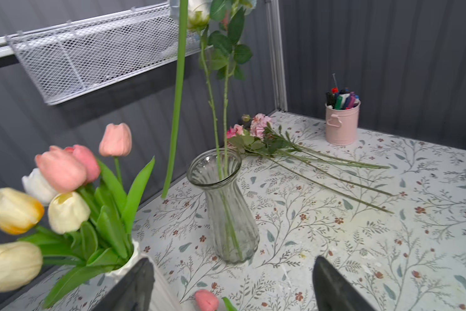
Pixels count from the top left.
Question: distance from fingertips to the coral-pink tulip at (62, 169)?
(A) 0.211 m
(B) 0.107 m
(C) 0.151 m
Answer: A

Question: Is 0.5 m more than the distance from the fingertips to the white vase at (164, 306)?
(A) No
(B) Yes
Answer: B

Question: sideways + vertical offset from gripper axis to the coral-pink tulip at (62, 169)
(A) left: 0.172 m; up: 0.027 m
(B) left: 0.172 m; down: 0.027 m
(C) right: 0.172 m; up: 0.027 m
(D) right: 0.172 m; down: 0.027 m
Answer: B

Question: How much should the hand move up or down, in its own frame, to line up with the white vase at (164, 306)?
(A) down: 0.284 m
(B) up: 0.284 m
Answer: A

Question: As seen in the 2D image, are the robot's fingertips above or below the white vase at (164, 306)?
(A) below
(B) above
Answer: B

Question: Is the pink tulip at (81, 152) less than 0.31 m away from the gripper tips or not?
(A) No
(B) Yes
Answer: B

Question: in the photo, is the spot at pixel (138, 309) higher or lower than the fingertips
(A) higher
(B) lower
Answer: B

